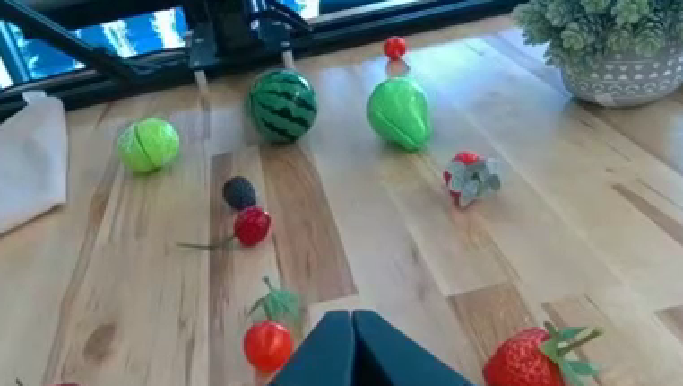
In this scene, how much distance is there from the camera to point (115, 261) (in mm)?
395

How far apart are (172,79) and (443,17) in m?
0.34

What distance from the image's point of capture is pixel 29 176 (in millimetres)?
515

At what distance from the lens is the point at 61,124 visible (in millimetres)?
606

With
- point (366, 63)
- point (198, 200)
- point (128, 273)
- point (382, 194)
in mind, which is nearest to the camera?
point (128, 273)

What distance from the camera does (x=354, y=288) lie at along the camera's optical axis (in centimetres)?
33.6

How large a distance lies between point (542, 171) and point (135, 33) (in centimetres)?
93.0

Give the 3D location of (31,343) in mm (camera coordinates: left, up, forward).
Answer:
(186, -90, 330)

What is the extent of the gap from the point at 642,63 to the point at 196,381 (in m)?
0.38

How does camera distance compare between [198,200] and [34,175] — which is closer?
[198,200]

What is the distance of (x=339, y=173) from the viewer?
0.46 m

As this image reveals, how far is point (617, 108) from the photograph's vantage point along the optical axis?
1.568ft

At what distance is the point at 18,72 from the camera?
785 mm

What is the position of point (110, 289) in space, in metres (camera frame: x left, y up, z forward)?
(0.151, -0.063, 0.366)

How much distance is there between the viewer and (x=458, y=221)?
37.9 centimetres

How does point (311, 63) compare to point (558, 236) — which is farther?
point (311, 63)

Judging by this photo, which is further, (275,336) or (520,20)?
(520,20)

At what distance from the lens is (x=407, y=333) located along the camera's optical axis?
0.30 m

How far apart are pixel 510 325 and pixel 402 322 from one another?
2.13 inches

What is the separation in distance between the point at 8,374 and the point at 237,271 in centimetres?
14.4

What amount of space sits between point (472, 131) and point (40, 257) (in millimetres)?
348

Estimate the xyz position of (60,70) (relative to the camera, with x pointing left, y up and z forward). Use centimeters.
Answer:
(39.5, 17.0, 79.9)

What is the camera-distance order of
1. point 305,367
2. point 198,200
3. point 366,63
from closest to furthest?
point 305,367, point 198,200, point 366,63
